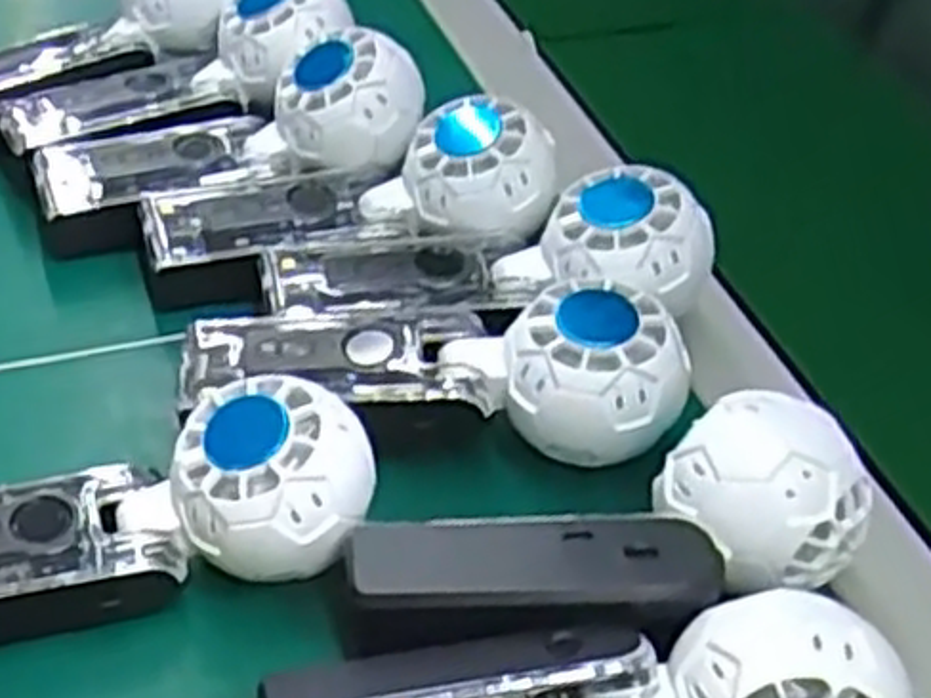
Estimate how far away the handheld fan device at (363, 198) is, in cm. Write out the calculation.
Edges: (144, 201), (553, 161)
True size ≈ 16.5 cm
Size in pixels = √((553 − 144)² + (201 − 161)²) = 411 px
Focal length ≈ 1240 px
Distance from the camera = focal length × true size ÷ size in pixels = 1240 × 16.5 ÷ 411 = 49.8 cm
